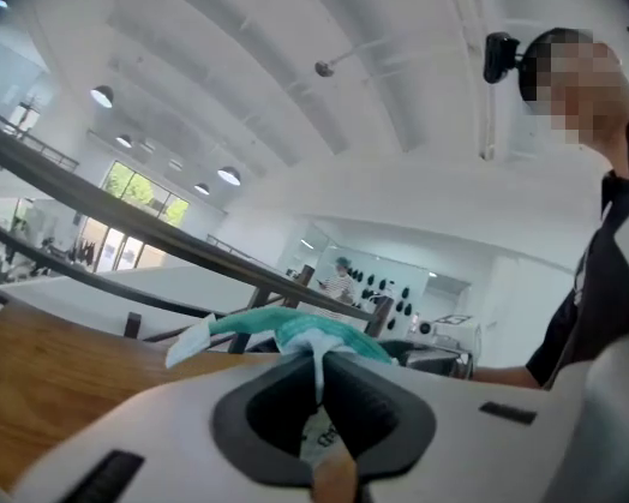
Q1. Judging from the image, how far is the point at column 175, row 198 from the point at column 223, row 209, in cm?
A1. About 179.6 centimeters apart.

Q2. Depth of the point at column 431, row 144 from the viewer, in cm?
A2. Looks like 233.3 centimeters.

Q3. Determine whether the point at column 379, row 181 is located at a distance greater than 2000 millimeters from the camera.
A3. yes

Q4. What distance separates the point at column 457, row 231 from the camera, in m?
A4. Close to 1.752 meters.

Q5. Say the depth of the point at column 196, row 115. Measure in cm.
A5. It's about 353.6 centimeters away.

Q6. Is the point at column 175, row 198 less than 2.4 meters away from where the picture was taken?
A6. no

